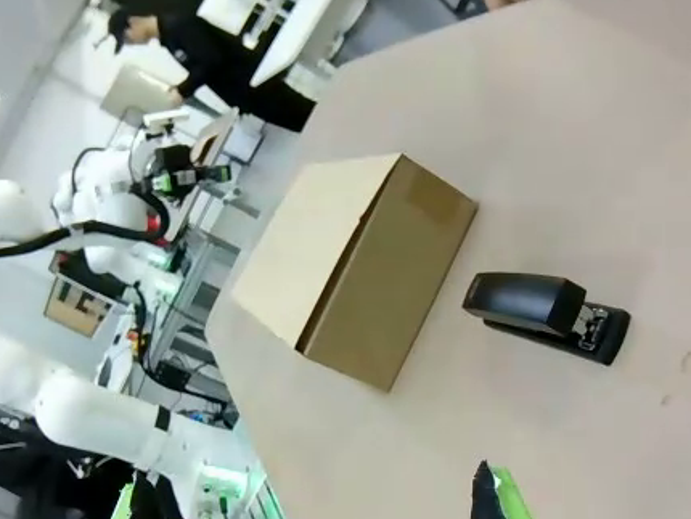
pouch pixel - no pouch visible
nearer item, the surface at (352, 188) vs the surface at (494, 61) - the surface at (352, 188)
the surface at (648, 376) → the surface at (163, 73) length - 250 in
